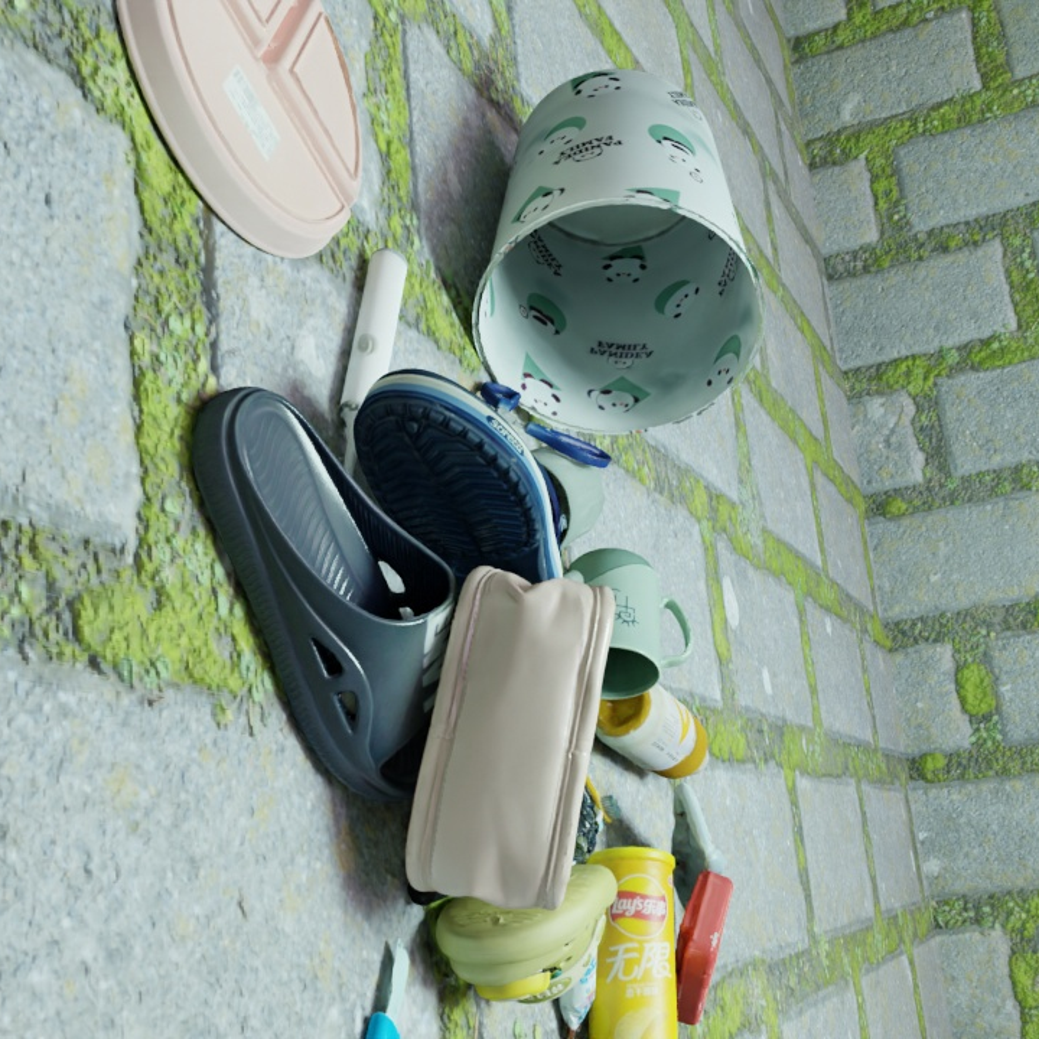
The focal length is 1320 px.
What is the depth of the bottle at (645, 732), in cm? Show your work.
Edge pixels: (595, 732), (706, 733)
True size across the view ≈ 10.0 cm
Size in the image = √((706 − 595)² + (733 − 732)²) = 111 px
Distance = focal length × true size ÷ size in the image = 1320 × 10.0 ÷ 111 = 118.9 cm
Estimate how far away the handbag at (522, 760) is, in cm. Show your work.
Edge pixels: (546, 580), (492, 905)
True size across the view ≈ 20.9 cm
Size in the image = √((546 − 492)² + (905 − 580)²) = 329 px
Distance = focal length × true size ÷ size in the image = 1320 × 20.9 ÷ 329 = 83.9 cm
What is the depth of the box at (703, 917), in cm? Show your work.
Edge pixels: (689, 786), (694, 1025)
True size across the view ≈ 20.5 cm
Size in the image = √((694 − 689)² + (1025 − 786)²) = 239 px
Distance = focal length × true size ÷ size in the image = 1320 × 20.5 ÷ 239 = 113.2 cm
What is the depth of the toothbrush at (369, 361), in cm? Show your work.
Edge pixels: (393, 249), (346, 468)
True size across the view ≈ 14.4 cm
Size in the image = √((393 − 346)² + (468 − 249)²) = 224 px
Distance = focal length × true size ÷ size in the image = 1320 × 14.4 ÷ 224 = 84.9 cm
